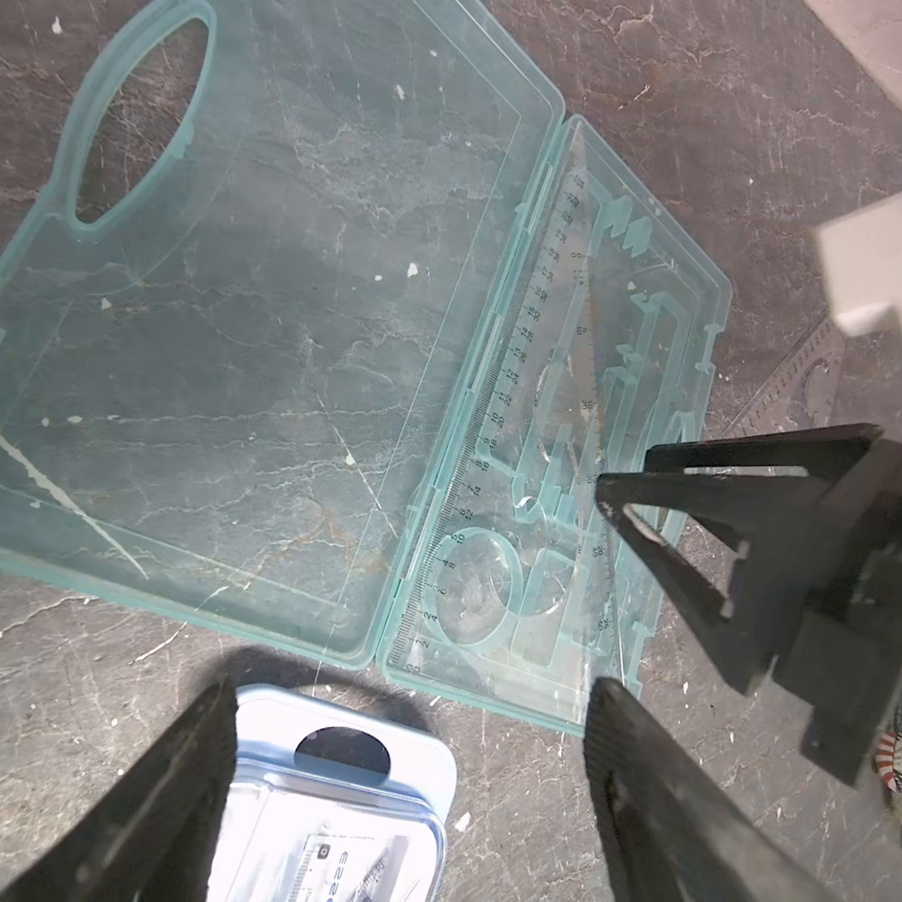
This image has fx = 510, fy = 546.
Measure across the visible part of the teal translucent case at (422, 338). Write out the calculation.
Physical size ≈ 33.2 cm
Opposite edges: (23, 224), (702, 418)
Size in pixels = √((702 - 23)² + (418 - 224)²) = 706 px
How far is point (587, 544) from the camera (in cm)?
25.6
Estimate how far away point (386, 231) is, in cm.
20.7
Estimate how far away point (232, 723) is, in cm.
9.6
